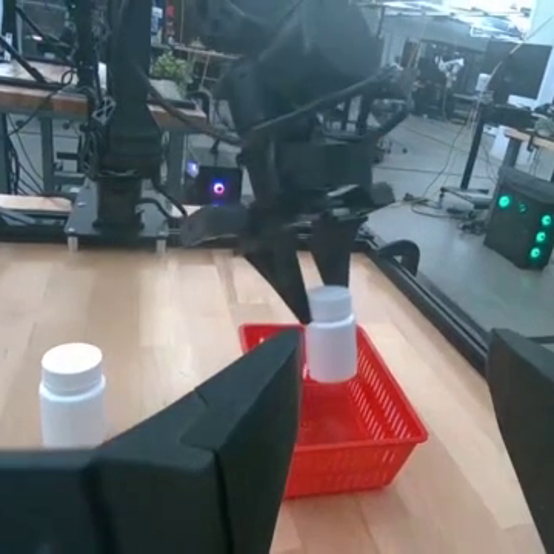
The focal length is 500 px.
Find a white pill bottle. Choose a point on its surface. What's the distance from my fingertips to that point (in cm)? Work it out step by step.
Where the fingertips would meet: pixel (395, 361), depth ≈ 10.9 cm
White pill bottle: pixel (331, 333), depth ≈ 39.6 cm
Forward = object depth - fingertip depth = 39.6 - 10.9 = 28.7 cm
Right of the fingertips ≈ -2.3 cm
Down from the fingertips ≈ 2.6 cm
Distance = sqrt(forward^2 + right^2 + down^2) = sqrt(28.7^2 + (-2.3)^2 + 2.6^2) = 28.9 cm
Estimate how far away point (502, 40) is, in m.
4.39
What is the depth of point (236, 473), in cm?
6.5
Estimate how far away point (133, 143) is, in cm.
61.5
